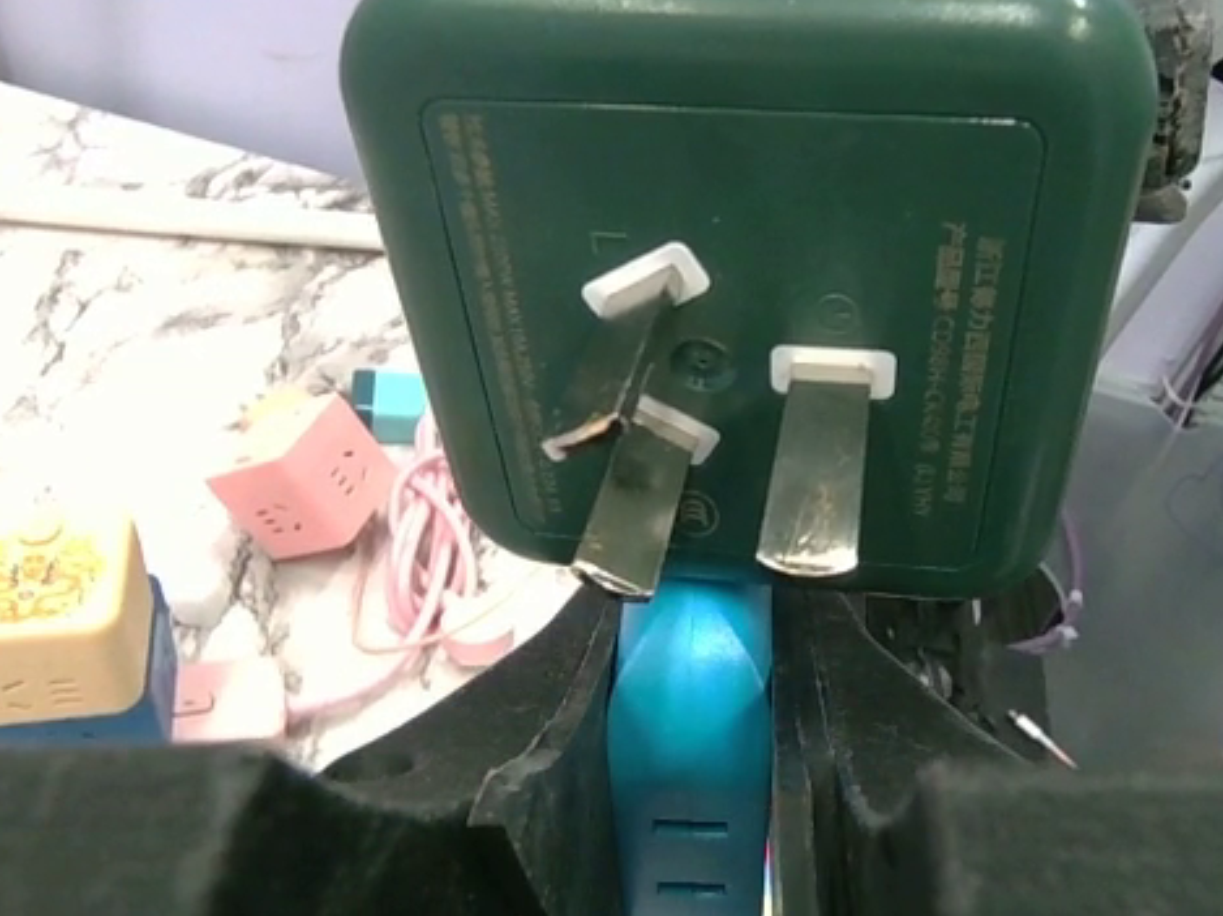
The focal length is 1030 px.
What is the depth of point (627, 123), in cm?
6.6
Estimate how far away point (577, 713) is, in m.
0.087
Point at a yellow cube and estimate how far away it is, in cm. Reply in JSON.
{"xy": [37, 625], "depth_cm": 33.6}
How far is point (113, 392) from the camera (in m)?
0.597
